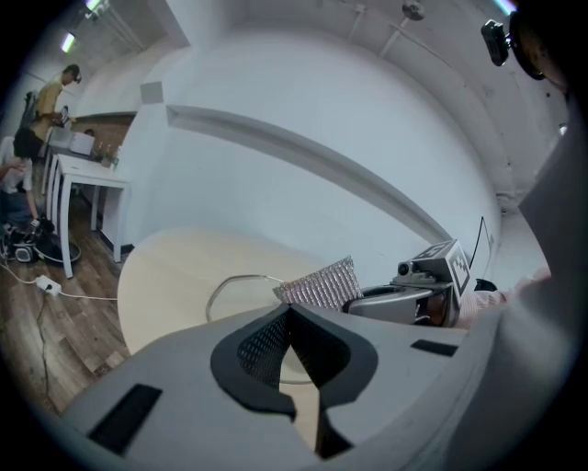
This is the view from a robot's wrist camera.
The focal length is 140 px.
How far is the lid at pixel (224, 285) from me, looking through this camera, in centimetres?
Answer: Around 30.0 centimetres.
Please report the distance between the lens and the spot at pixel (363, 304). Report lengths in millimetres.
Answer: Around 120 millimetres.
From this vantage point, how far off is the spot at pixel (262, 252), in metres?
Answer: Around 0.681 metres.
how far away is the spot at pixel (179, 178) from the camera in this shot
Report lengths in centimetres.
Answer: Around 96.2 centimetres.
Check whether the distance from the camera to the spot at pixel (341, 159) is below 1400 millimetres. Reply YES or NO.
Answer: YES.
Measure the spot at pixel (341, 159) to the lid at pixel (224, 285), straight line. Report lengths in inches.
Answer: Around 40.1 inches.
